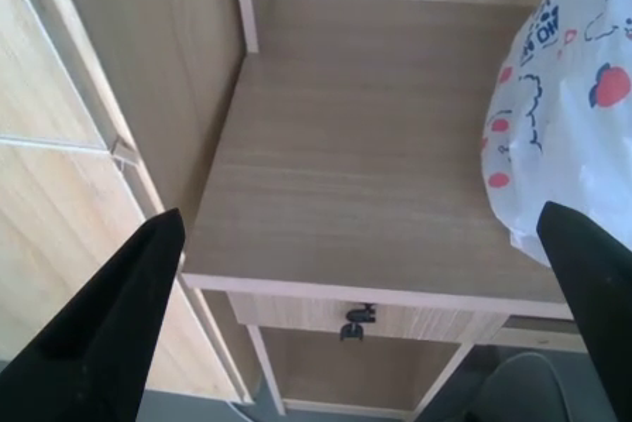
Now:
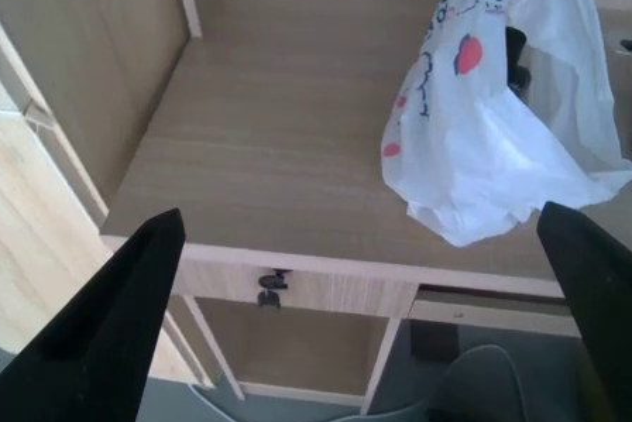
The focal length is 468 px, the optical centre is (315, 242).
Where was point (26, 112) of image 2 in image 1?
[114, 150]
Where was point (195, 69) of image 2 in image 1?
[257, 88]
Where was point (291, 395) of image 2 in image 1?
[333, 410]
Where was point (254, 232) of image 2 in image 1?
[348, 267]
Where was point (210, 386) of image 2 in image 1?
[250, 402]
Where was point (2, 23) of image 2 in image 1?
[100, 59]
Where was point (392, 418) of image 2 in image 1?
out of view
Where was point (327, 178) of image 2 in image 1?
[415, 205]
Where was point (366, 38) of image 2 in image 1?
[429, 50]
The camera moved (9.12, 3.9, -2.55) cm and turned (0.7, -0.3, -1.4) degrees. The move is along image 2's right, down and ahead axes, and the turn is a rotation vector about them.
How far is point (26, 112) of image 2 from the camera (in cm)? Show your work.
In image 1: (114, 150)
Lens distortion: small
With the camera's turn undone = (114, 150) rotated by (-0.7, 0.3, 1.4) degrees = (120, 151)
Shift in x = 120 - 26 = 94 px
Pixels from centre = 120 - 315 = -195 px
Depth = (focal length * move right - pixels from centre * move ahead) / shift = (468 * 9.12 - (-195) * (-2.55)) / 94 = (4268.16 - 497.25) / 94 = 3770.91 / 94 = 40.1 cm
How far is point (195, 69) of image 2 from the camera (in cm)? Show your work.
In image 1: (257, 88)
Lens distortion: small
With the camera's turn undone = (257, 88) rotated by (-0.7, 0.3, 1.4) degrees = (263, 93)
Shift in x = 263 - 195 = 68 px
Pixels from centre = 263 - 315 = -52 px
Depth = (focal length * move right - pixels from centre * move ahead) / shift = (468 * 9.12 - (-52) * (-2.55)) / 68 = (4268.16 - 132.6) / 68 = 4135.56 / 68 = 60.8 cm
